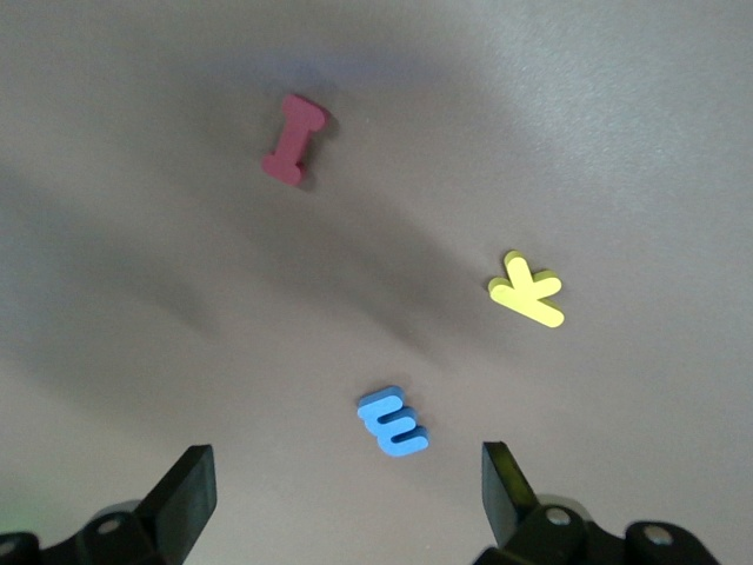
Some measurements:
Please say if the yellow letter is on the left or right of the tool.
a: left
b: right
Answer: b
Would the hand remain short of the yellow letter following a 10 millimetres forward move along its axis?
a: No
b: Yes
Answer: b
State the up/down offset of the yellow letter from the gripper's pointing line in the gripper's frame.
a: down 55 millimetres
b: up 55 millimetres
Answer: b
